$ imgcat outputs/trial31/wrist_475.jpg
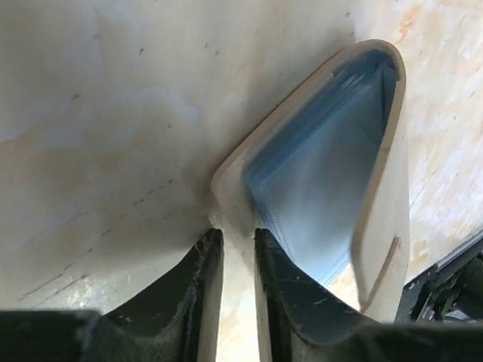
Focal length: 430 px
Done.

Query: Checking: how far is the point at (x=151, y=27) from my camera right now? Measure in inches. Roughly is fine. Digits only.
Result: 4
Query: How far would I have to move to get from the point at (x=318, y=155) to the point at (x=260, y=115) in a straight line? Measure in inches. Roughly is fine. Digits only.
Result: 1
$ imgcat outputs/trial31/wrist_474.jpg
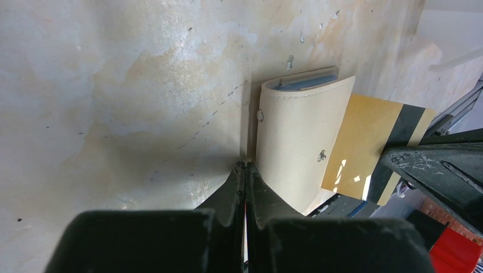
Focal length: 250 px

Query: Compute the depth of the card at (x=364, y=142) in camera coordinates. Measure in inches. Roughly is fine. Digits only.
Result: 7
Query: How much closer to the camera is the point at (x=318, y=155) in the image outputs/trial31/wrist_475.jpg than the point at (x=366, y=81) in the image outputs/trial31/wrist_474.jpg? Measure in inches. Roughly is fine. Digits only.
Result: 2
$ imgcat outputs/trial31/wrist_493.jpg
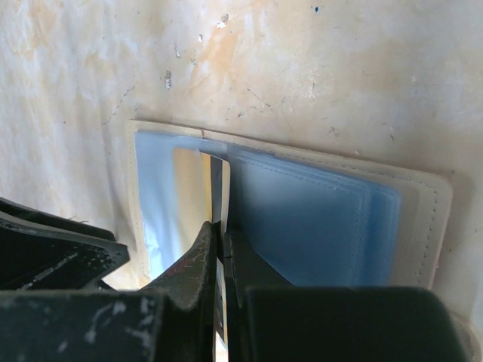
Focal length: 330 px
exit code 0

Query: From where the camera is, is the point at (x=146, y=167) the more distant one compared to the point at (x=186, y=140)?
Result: yep
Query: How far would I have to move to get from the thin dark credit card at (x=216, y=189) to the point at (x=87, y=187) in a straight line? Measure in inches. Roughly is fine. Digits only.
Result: 6
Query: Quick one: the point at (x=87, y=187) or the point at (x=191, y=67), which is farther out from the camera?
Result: point at (x=87, y=187)
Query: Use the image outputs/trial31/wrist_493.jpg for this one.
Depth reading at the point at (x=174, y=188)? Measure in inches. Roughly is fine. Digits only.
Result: 7
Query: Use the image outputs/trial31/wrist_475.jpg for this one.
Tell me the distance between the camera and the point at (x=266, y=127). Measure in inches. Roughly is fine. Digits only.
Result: 5
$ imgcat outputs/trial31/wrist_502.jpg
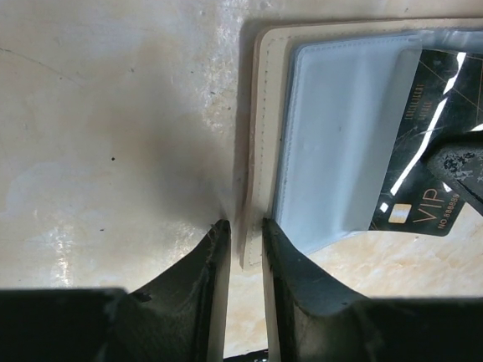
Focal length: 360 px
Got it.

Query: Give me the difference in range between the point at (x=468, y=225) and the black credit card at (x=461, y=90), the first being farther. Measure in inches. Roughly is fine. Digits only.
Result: 4
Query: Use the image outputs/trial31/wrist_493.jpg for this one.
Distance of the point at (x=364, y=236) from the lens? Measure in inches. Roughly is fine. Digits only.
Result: 4
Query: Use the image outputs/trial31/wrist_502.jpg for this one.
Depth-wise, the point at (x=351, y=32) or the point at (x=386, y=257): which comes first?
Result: point at (x=351, y=32)
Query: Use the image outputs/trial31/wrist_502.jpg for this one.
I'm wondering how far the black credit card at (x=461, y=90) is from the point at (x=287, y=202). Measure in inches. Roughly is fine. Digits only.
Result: 3
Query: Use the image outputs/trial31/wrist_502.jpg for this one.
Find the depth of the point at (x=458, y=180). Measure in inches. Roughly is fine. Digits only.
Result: 6
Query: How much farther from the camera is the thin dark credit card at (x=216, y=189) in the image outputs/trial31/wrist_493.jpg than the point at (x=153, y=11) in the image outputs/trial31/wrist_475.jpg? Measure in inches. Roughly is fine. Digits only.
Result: 2
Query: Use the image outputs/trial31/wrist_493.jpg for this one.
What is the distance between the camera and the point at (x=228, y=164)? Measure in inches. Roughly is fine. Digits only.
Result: 6
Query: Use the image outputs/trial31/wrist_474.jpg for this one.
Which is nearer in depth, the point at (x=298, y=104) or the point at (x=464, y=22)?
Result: point at (x=298, y=104)
